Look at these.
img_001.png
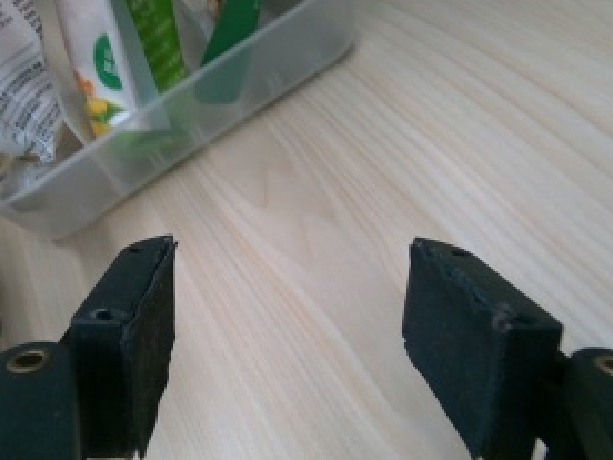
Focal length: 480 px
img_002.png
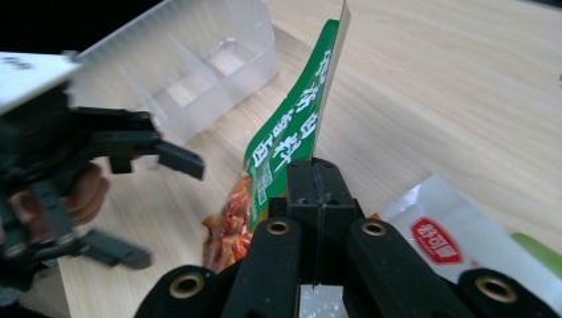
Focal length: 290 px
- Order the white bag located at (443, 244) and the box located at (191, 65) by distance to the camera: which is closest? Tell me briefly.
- The white bag.
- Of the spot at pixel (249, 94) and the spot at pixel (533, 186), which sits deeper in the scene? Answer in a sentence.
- I think the spot at pixel (249, 94).
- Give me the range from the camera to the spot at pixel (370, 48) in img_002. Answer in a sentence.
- It's roughly 36.1 cm from the lens.
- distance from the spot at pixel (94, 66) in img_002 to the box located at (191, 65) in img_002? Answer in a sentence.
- That's roughly 11.9 cm.
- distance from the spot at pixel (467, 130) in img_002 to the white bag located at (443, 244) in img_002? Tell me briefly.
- 13.4 cm or so.
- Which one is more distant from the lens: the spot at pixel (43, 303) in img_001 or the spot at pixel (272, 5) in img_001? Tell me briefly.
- the spot at pixel (272, 5) in img_001
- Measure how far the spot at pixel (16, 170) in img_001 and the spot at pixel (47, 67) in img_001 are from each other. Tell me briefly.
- About 5.9 cm apart.
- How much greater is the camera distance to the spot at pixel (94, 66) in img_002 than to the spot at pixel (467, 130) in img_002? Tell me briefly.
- Roughly 8.8 cm farther from the camera.
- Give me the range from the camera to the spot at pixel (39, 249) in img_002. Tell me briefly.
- About 16.3 cm from the camera.
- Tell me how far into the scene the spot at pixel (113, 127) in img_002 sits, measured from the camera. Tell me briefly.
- Roughly 22.9 cm from the viewpoint.
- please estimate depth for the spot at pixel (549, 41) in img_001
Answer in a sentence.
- It's 24.7 cm away.
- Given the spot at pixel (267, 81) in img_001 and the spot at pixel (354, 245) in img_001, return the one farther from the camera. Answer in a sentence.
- The farther one is the spot at pixel (267, 81) in img_001.
